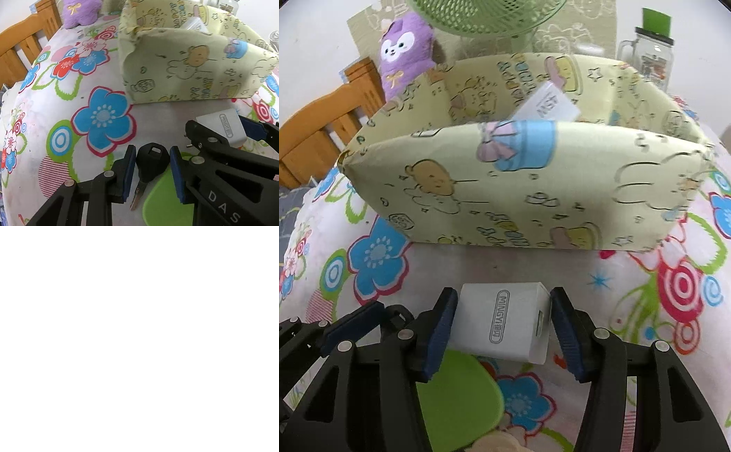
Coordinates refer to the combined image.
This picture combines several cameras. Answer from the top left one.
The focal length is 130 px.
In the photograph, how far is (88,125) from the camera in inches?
6.23

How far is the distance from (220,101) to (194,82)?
0.074 metres

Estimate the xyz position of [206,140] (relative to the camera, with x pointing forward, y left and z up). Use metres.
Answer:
(0.087, -0.049, -0.021)

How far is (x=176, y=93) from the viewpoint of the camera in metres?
0.148

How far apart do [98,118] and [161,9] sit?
204 millimetres

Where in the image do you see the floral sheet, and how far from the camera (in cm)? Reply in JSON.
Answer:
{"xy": [42, 114], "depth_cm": 17.0}

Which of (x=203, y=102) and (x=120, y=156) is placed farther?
(x=203, y=102)

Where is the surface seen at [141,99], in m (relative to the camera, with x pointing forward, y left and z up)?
(0.156, -0.003, 0.016)

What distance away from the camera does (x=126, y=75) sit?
0.389 feet

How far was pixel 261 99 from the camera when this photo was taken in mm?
171

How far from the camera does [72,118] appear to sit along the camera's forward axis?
0.538 feet

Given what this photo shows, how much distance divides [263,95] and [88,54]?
1.187 feet

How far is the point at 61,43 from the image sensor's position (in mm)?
279

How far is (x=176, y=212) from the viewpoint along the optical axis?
100 mm

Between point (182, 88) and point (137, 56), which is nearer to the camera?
point (137, 56)

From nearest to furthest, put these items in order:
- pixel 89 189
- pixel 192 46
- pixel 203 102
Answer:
pixel 89 189, pixel 192 46, pixel 203 102

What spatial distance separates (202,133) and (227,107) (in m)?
0.106

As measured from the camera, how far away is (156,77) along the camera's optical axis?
0.123 m
